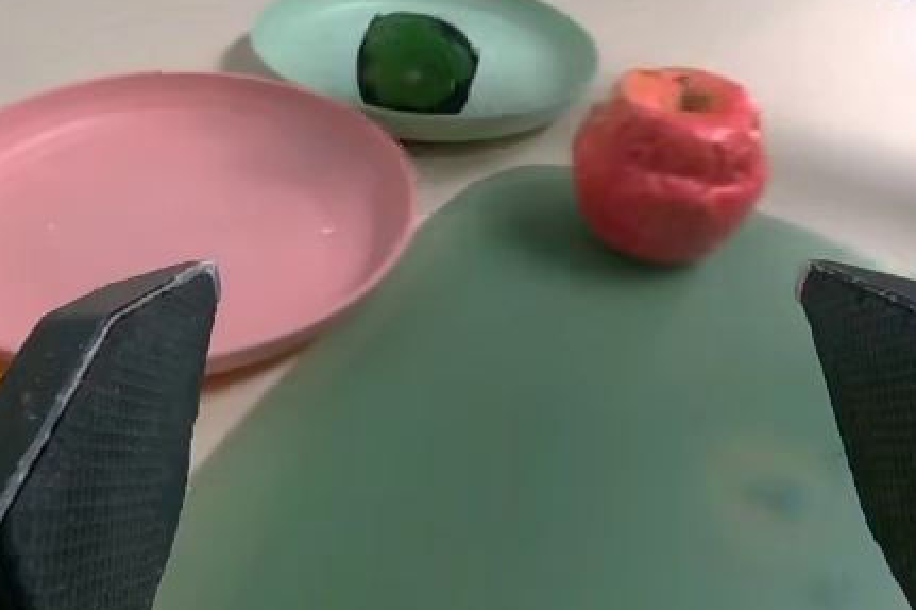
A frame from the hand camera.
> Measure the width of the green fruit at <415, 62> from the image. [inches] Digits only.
2.2
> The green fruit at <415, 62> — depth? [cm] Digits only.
38.3
